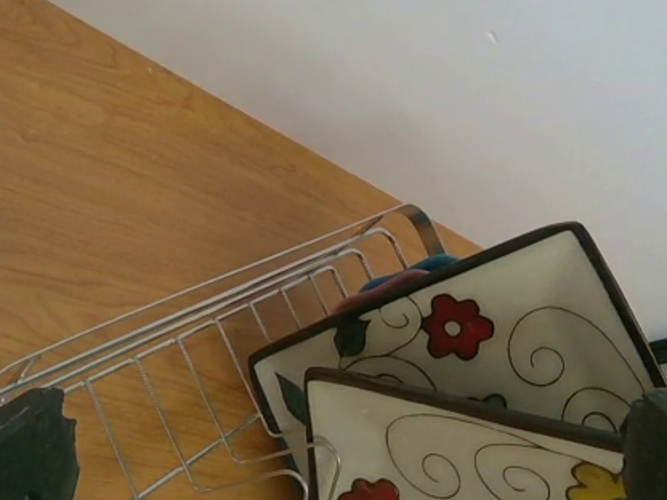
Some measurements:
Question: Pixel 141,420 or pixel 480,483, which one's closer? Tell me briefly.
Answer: Weighing pixel 480,483 against pixel 141,420 for camera distance, the nearer is pixel 480,483.

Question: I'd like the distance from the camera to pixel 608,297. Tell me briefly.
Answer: Pixel 608,297 sits 12.2in from the camera.

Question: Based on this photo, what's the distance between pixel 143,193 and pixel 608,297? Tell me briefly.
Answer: As the crow flies, pixel 143,193 to pixel 608,297 is 11.2in.

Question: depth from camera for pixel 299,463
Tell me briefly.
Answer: The distance between the lens and pixel 299,463 is 15.3in.

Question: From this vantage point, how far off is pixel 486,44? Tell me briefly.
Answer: The distance from the camera to pixel 486,44 is 16.7in.

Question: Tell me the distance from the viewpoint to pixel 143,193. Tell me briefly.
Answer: Pixel 143,193 lies at roughly 16.1in from the camera.

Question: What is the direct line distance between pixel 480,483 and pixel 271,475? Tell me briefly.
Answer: As the crow flies, pixel 480,483 to pixel 271,475 is 6.1in.

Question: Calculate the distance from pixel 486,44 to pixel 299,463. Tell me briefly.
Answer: Pixel 486,44 and pixel 299,463 sit about 11.9in from each other.

